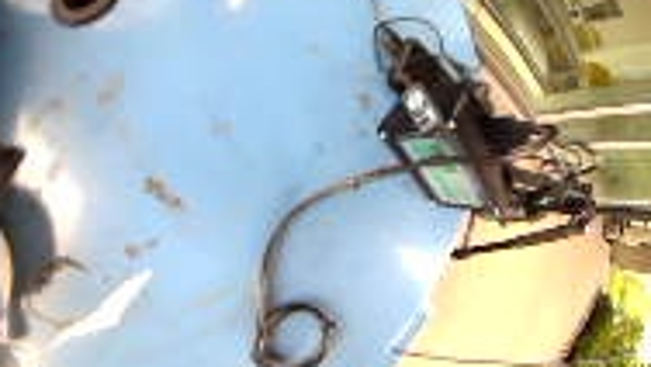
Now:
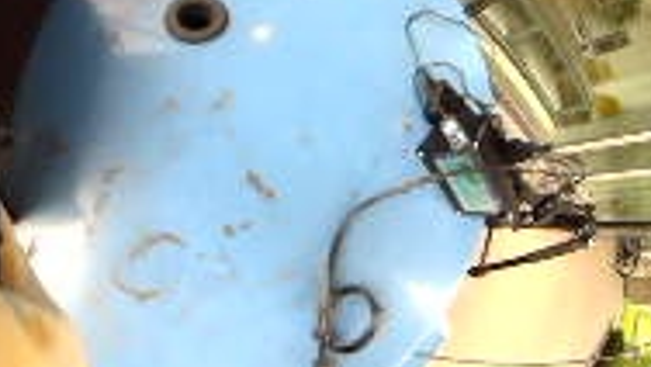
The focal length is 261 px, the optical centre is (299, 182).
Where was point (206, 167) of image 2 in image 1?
[97, 177]
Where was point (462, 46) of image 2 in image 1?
[437, 0]
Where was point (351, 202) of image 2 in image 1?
[286, 204]
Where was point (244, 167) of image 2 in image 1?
[142, 173]
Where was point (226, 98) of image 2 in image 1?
[117, 87]
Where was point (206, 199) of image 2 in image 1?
[101, 215]
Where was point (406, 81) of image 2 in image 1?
[363, 41]
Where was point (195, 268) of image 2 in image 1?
[101, 295]
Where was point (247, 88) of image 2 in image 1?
[143, 68]
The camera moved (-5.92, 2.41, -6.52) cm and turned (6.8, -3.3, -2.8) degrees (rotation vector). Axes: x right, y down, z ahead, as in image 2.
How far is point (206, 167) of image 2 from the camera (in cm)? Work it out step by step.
Match in image 1: (97, 177)
Lens distortion: too large to triangulate
Depth ≈ 25.1 cm
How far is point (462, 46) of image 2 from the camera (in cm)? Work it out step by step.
Match in image 1: (437, 0)
Lens distortion: too large to triangulate
Depth ≈ 39.2 cm
